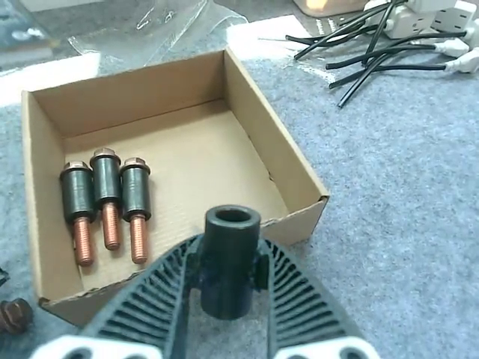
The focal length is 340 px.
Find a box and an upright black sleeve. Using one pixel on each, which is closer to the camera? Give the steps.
Box: at (179, 164), depth ≈ 25.9 cm
Upright black sleeve: at (230, 258), depth ≈ 11.4 cm
Compare the depths: 11.4 < 25.9
Answer: upright black sleeve
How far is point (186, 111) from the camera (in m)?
0.293
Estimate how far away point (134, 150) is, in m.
0.265
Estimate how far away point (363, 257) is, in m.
0.223
